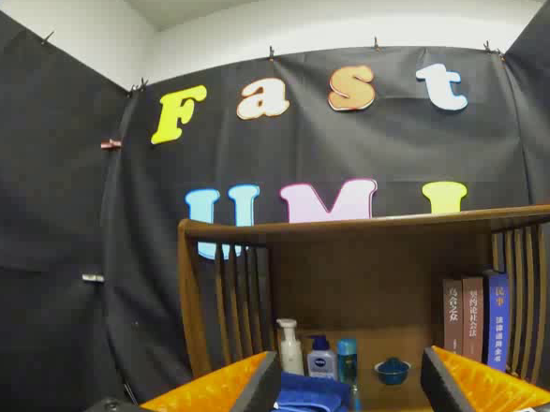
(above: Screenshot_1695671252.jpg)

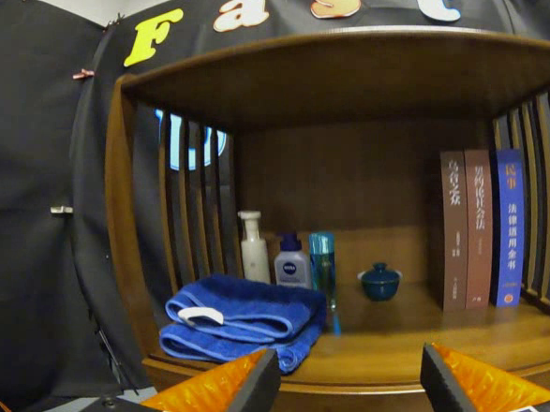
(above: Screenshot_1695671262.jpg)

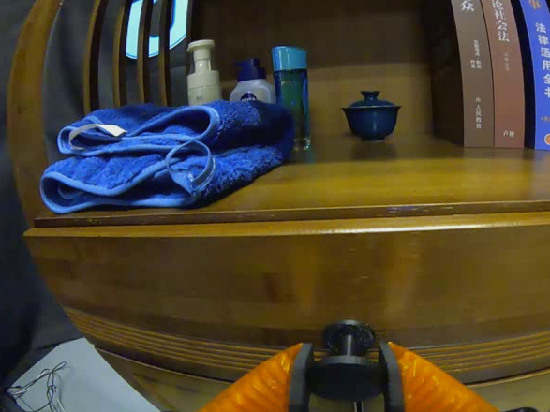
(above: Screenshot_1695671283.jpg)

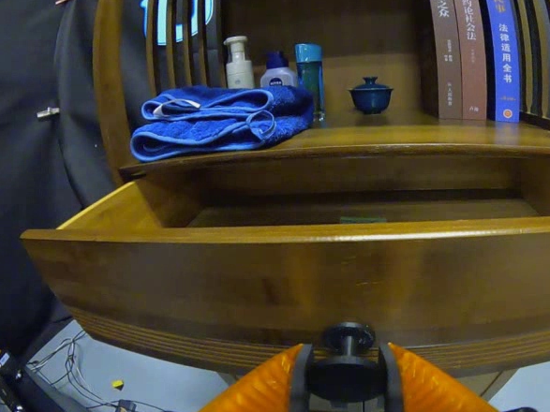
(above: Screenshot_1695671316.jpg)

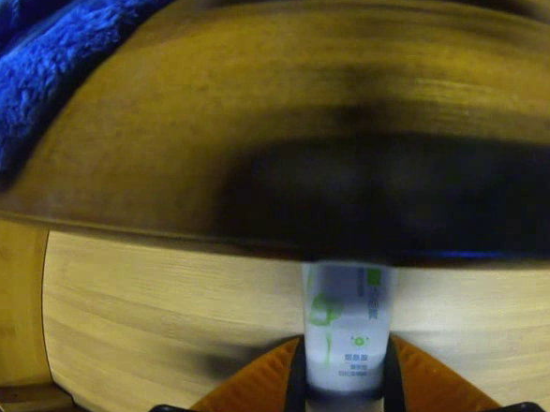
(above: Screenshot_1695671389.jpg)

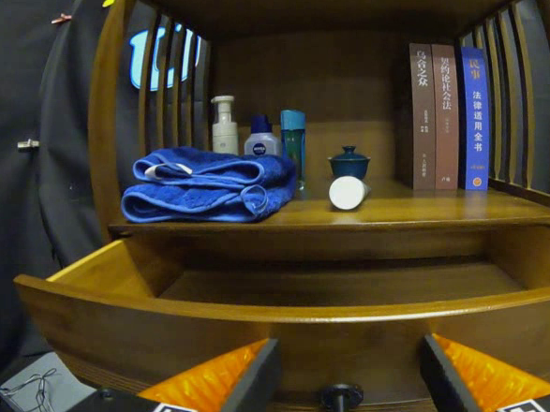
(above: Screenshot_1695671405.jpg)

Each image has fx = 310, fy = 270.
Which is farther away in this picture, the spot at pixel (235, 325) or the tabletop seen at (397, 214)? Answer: tabletop seen at (397, 214)
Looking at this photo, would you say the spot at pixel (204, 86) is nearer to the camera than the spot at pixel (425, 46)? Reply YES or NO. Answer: NO
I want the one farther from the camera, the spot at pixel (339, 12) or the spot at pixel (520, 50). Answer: spot at pixel (339, 12)
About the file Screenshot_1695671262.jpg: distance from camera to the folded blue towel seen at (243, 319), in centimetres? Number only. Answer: 32.9
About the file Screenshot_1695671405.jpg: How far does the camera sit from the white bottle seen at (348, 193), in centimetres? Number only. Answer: 31.4
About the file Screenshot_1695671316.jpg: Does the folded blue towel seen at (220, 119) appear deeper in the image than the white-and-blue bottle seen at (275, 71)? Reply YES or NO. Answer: NO
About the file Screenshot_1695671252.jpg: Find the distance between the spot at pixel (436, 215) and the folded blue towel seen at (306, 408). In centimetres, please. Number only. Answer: 38.2
